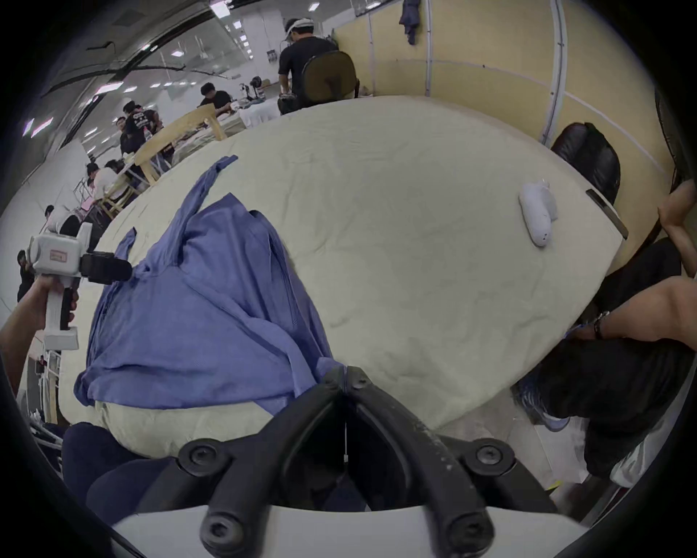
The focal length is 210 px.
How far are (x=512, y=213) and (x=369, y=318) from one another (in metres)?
0.24

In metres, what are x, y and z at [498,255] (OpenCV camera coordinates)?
(0.155, -0.025, 0.176)

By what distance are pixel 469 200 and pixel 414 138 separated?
9.24 inches

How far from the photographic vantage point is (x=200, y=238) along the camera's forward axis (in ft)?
0.83

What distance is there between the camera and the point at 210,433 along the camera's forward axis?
0.405ft

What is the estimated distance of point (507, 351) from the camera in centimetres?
12.8

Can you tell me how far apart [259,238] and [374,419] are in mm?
225

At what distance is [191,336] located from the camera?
0.17 meters

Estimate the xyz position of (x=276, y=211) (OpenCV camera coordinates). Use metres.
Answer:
(-0.097, -0.091, 0.258)

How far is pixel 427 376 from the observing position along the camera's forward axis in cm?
13.1

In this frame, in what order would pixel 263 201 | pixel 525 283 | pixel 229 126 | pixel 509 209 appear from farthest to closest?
pixel 229 126 > pixel 263 201 > pixel 509 209 > pixel 525 283

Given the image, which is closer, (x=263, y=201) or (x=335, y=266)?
(x=335, y=266)

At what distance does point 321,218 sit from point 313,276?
0.267 feet

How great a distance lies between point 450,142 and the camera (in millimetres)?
336

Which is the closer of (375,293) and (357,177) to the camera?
(375,293)

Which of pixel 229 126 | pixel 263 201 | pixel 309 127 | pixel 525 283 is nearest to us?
pixel 525 283

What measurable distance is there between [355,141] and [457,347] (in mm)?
415

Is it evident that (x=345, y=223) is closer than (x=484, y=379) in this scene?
No

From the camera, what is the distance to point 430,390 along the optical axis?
0.413 feet

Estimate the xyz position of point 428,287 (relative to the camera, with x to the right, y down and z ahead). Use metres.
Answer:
(0.068, 0.007, 0.168)

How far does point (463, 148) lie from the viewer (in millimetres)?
317

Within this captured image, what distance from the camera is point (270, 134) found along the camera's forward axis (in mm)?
515

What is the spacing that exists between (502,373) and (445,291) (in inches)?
3.38
